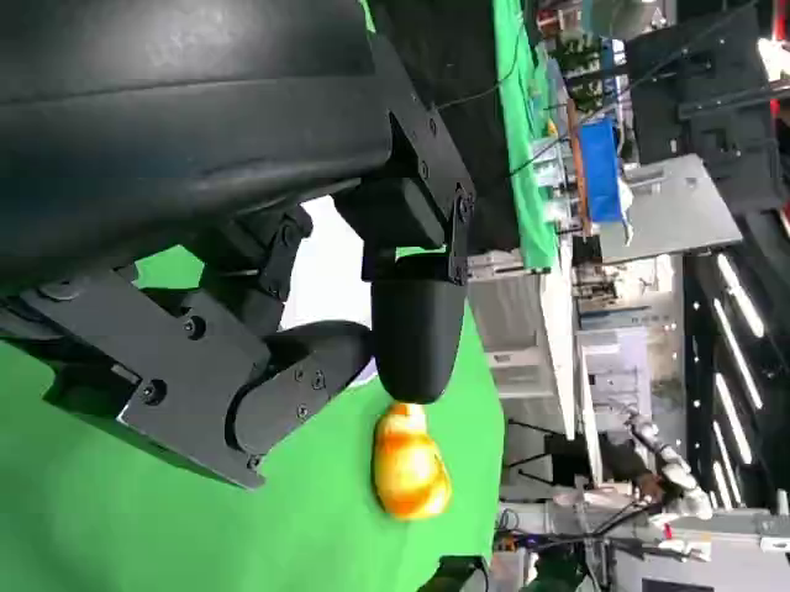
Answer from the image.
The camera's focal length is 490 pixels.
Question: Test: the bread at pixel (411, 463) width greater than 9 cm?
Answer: no

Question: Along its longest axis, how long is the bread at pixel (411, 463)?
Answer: around 9.0 cm

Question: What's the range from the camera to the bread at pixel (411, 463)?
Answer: around 38.5 cm

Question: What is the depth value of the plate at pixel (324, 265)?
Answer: around 35.8 cm

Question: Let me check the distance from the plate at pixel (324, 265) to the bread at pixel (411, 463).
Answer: around 17.0 cm

